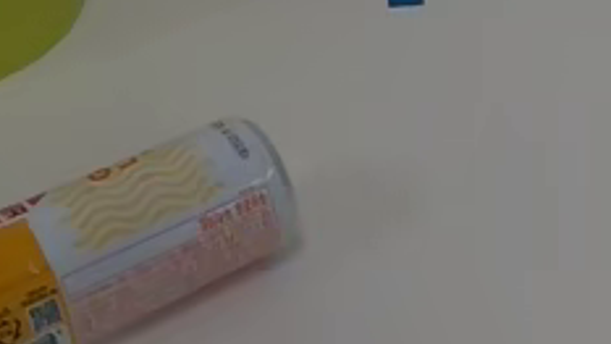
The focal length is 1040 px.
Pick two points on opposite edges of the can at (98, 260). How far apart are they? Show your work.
Physical size ≈ 5.3 cm
Endpoints: (65, 186), (128, 327)
Size in pixels = √((128 − 65)² + (327 − 186)²) = 154 px
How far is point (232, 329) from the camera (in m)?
0.36
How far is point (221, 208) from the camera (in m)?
0.35
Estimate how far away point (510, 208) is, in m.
0.40
